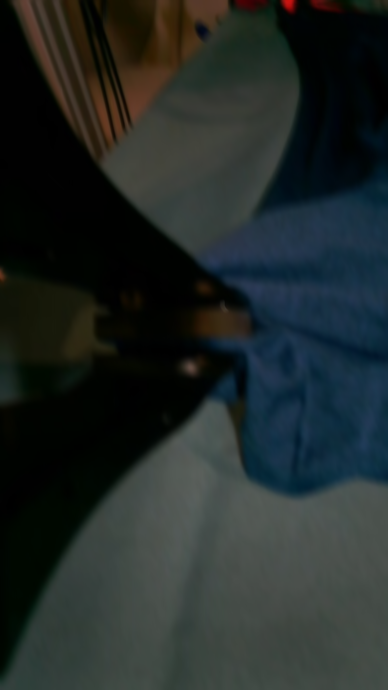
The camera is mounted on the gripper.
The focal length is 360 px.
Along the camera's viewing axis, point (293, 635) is 116 millimeters out.
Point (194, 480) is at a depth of 147 millimeters.
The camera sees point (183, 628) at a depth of 121 millimeters.
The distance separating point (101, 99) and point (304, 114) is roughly 254 millimeters.
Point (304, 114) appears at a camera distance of 291 millimeters.
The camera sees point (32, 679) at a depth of 118 millimeters.
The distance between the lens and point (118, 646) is 120 millimeters.
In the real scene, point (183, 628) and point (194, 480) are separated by 48 millimeters, point to point.
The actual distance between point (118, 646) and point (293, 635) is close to 57 millimeters.
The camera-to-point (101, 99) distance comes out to 416 millimeters.
